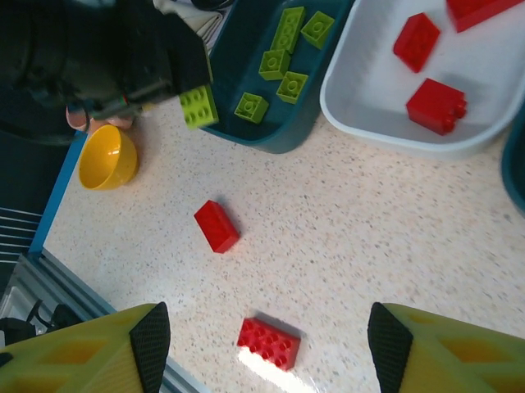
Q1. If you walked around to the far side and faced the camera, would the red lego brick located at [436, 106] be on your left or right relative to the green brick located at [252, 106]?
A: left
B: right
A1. A

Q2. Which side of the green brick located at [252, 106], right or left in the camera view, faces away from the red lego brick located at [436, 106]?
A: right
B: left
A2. B

